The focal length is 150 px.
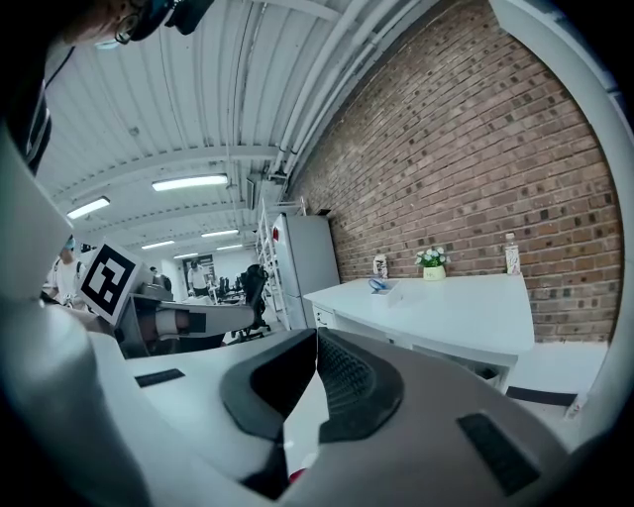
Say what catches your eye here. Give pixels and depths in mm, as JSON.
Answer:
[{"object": "scissors", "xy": [378, 285], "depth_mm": 624}]

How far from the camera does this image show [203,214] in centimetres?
321.3

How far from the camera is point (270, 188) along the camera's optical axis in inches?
104.06

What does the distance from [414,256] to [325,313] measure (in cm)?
69.6

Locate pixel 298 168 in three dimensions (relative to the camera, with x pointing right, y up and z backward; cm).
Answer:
(-31.4, 142.9, -228.5)

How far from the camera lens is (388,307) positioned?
1.763 ft

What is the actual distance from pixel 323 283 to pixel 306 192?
1.41 m

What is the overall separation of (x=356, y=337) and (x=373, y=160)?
1.30m

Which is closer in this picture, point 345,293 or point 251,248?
point 345,293

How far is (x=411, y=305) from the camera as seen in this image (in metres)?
0.51

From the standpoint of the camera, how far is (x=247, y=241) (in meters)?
4.09

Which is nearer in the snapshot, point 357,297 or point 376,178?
point 357,297

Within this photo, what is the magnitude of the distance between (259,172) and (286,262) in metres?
2.14

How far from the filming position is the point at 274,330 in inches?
87.62

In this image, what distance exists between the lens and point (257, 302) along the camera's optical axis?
1.87 meters

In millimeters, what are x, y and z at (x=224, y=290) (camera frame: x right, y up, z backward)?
(-2667, -1035, -3833)

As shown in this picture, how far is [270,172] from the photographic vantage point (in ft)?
7.26

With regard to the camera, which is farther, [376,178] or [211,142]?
[211,142]
